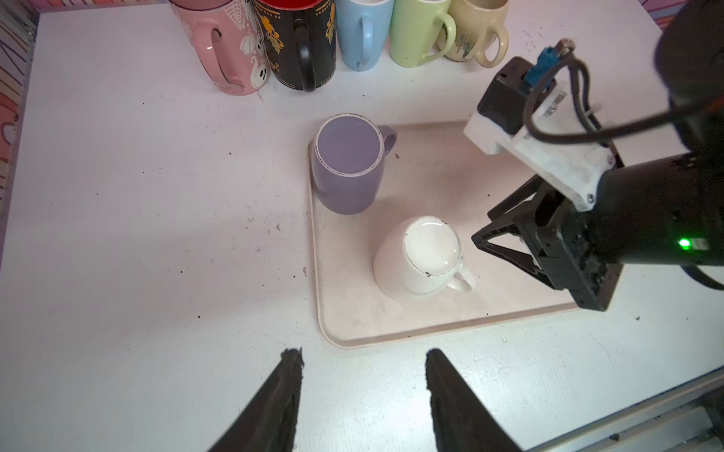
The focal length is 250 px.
<question>Which of the surface at column 177, row 159 or the purple mug at column 347, row 172 is the shorter distance from the camera?</question>
<answer>the purple mug at column 347, row 172</answer>
<question>Checking: how far is the surface at column 100, row 189 from my camera right now?</question>
<answer>32.0 cm</answer>
<question>Using depth, how far is the purple mug at column 347, row 172 from the surface at column 484, row 274?</question>
<answer>21.5 cm</answer>
<question>Is the surface at column 161, row 360 located more distant from the camera compared to the surface at column 543, row 302?</question>
<answer>no</answer>
<question>How far apart, point to point, are the surface at column 177, row 159 and the surface at column 100, row 189?</question>
<answer>9.4 cm</answer>
<question>Tell me the distance from the viewpoint to the surface at column 179, row 129.</question>
<answer>35.5 cm</answer>
<question>Checking: how far is the surface at column 283, row 133 from my camera right now?</question>
<answer>36.7 cm</answer>
<question>depth from camera for the surface at column 484, row 274</question>
<answer>32.6 cm</answer>
